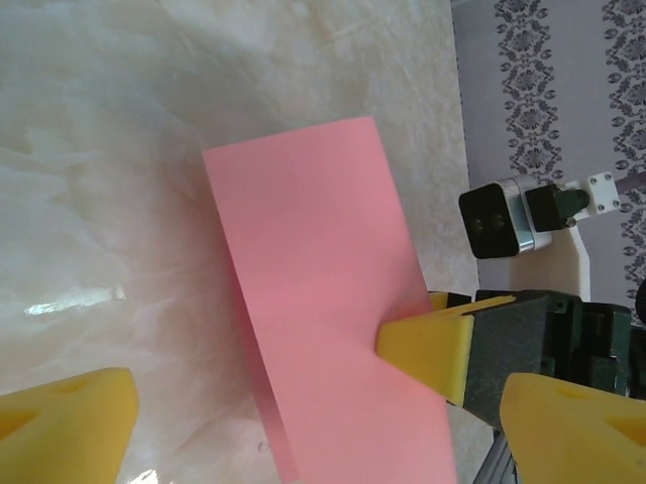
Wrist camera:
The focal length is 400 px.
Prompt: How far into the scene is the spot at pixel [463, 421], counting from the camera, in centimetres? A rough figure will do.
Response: Its depth is about 48 cm.

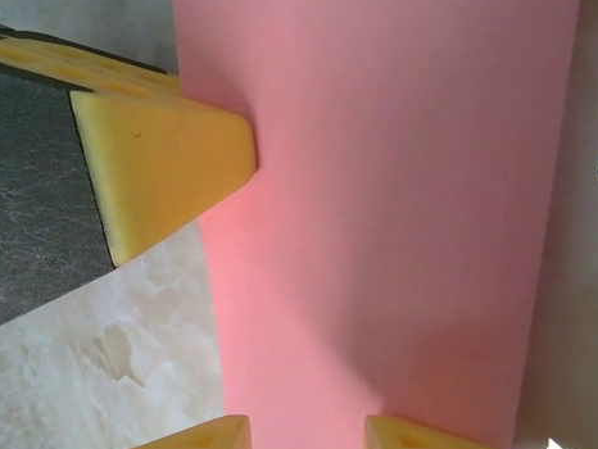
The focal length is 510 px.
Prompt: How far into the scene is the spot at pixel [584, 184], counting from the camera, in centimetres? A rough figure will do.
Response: Its depth is about 8 cm.

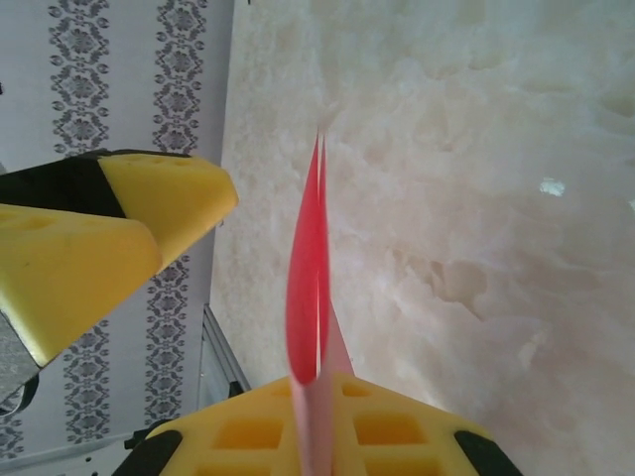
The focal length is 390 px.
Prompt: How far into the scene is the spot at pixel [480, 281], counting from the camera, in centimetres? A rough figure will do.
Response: Its depth is about 20 cm.

